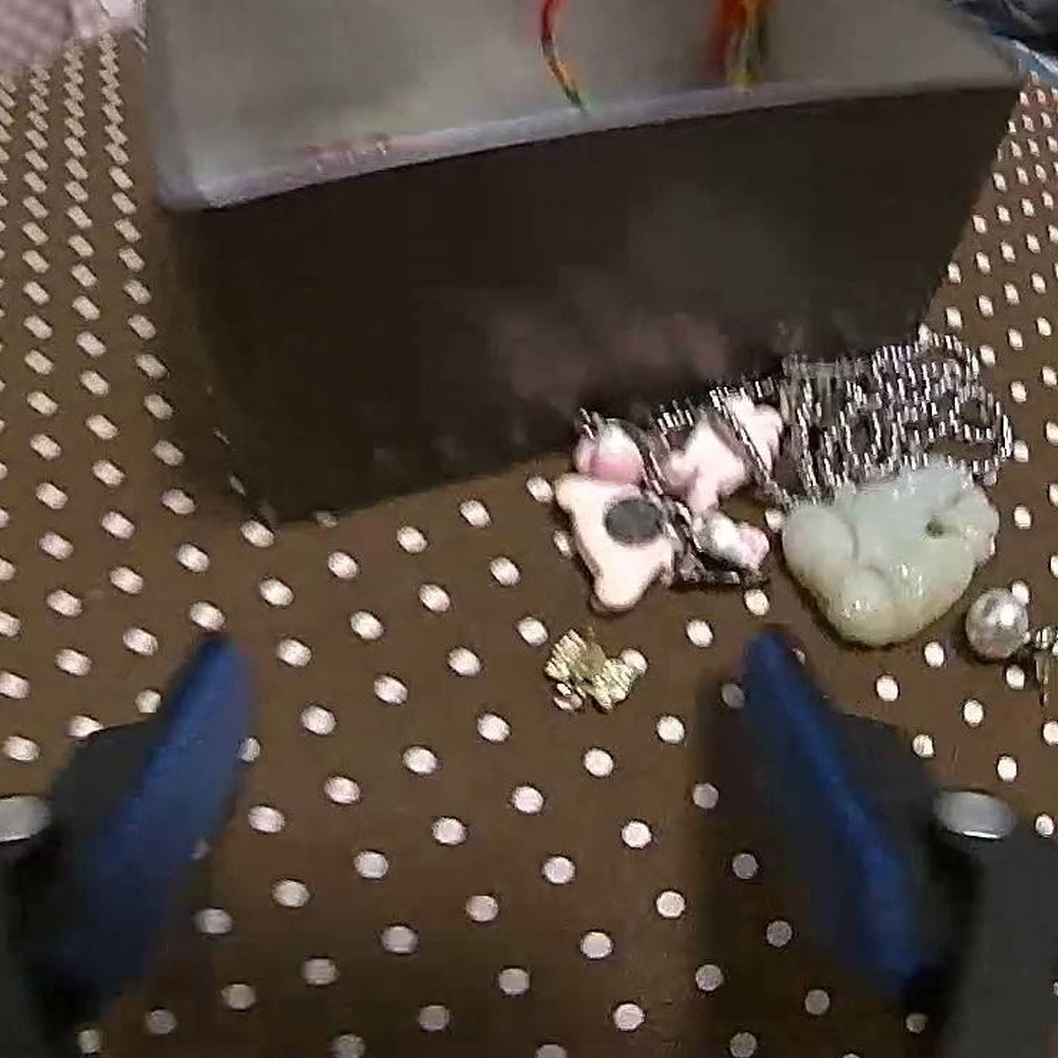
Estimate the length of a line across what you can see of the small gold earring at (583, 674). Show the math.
True span: about 1.4 cm
Edges: (546, 661), (631, 692)
Apparent span = sqrt((631 - 546)^2 + (692 - 661)^2) = 90 px
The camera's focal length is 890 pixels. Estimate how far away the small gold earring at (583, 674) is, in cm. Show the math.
Distance from the camera = focal length * true span / apparent span = 890 * 1.4 / 90 = 13.8 cm
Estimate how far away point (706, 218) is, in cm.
12.4
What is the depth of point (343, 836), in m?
0.113
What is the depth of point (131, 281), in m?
0.184
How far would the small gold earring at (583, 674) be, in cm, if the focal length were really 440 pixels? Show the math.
Distance from the camera = focal length * true span / apparent span = 440 * 1.4 / 90 = 6.8 cm
